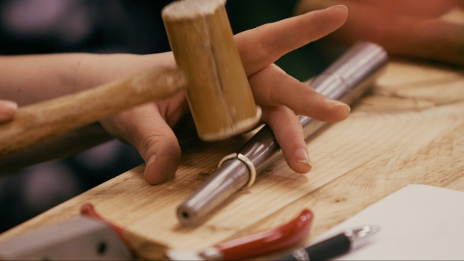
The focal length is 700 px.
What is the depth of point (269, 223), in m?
0.43
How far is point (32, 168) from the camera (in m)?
0.61
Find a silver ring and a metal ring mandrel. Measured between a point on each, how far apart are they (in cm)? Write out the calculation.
Silver ring: pixel (246, 162), depth: about 47.1 cm
Metal ring mandrel: pixel (264, 141), depth: about 50.4 cm
Difference in the image plane: about 2.0 cm
Depth difference = 50.4 - 47.1 = 3.3 cm
Straight-line distance = sqrt(difference in the image plane^2 + depth difference^2) = sqrt(2.0^2 + 3.3^2) = 3.9 cm
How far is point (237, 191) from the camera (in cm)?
46.8
